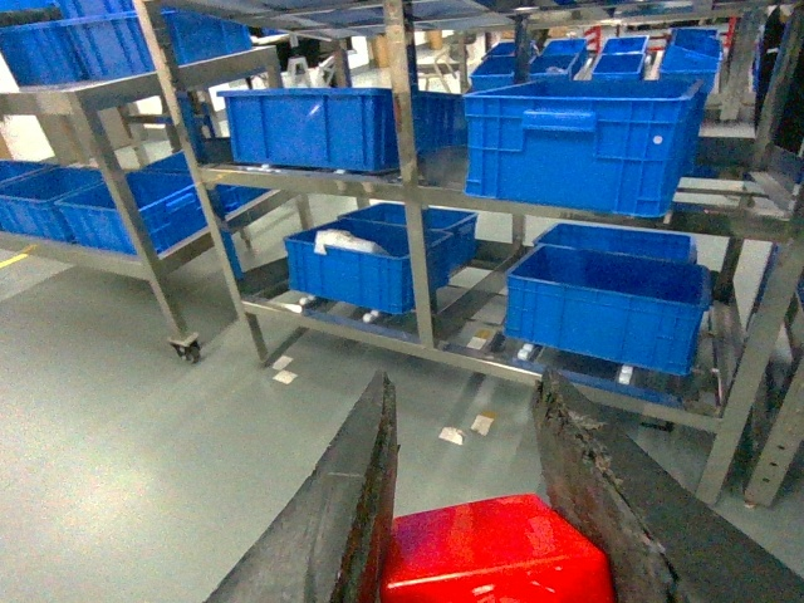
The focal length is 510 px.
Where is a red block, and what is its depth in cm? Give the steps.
Pixel: (496, 553)
Edges: (390, 548), (598, 548)
Apparent size = 598 − 390 = 208 px
True size ≈ 3.1 cm
Depth = focal length × true size / apparent size = 510 × 3.1 / 208 = 7.6 cm
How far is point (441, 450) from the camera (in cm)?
134.1
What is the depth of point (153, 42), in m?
1.189
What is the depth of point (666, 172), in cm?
72.8
